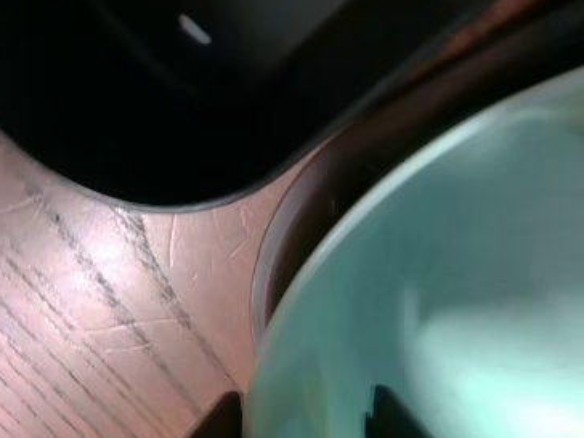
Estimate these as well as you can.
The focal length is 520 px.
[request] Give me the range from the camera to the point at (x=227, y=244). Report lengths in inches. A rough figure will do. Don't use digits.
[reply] Five inches
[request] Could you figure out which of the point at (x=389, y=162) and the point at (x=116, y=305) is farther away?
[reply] The point at (x=116, y=305)
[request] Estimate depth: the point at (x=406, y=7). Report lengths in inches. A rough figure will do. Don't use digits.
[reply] Four inches
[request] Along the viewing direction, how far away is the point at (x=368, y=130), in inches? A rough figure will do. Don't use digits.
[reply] Four inches
